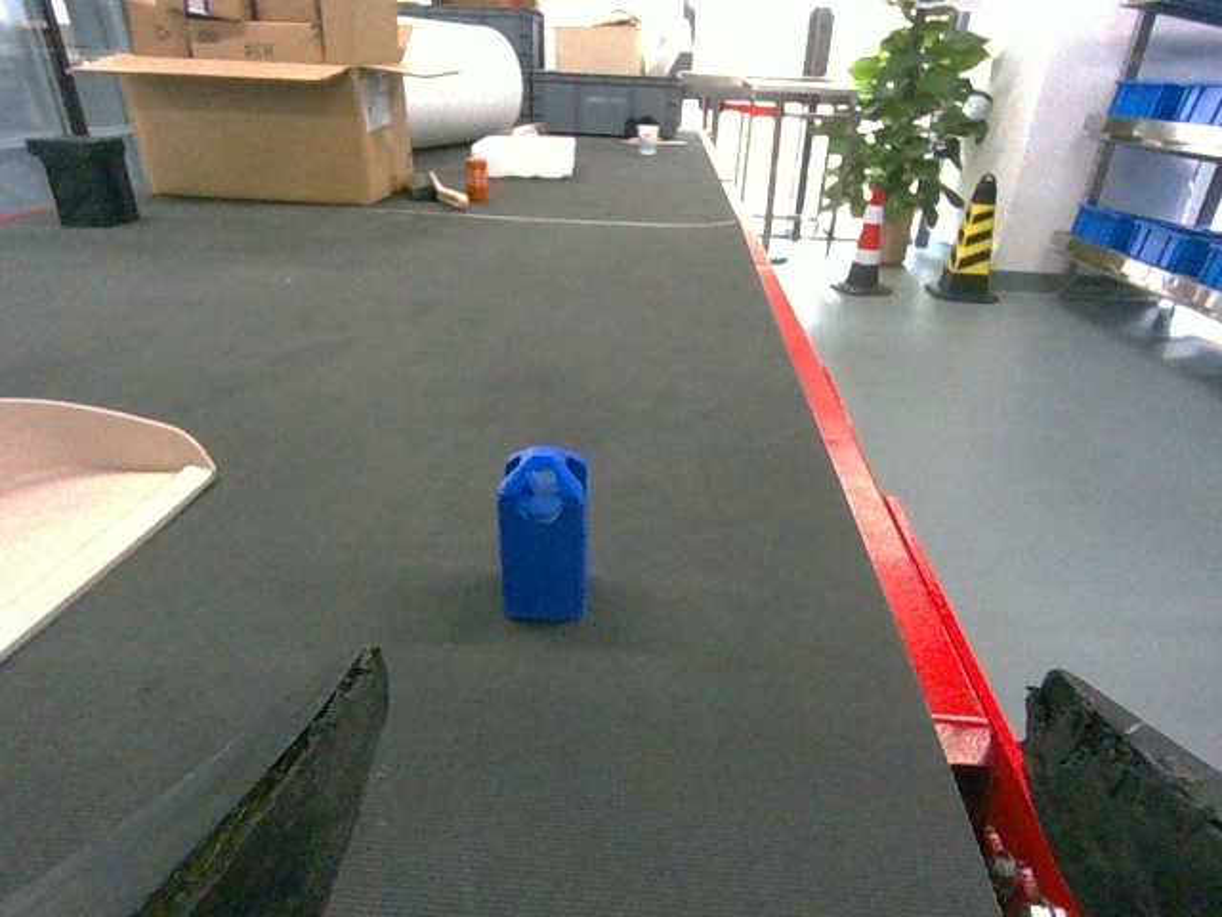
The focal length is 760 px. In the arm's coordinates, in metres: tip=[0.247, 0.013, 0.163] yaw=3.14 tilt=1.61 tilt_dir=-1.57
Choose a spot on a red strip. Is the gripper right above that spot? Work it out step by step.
Red strip: at (898, 553)
Spot straight below the gripper: below the image
Error right in the image ~ 0.172 m
Error up in the image ~ 0.340 m
Image right, in the arm's axes = (cos(yaw), sin(yaw)) = (cos(3.14), sin(3.14)) = (-1.000, 0.002)
Image up, in the arm's axes = (-sin(yaw), cos(yaw)) = (-0.002, -1.000)
Move = error right * image right + error up * image up = 0.172 * (-1.000, 0.002) + 0.340 * (-0.002, -1.000) = (-0.173, -0.340) m
Target = tip + move = (0.247, 0.013) + (-0.173, -0.340) = (0.074, -0.327) m
Distance to move = sqrt((-0.173)**2 + (-0.340)**2) = 0.381 m
Lined up (within 0.02 m)? 0.381 >= 0.02, so no
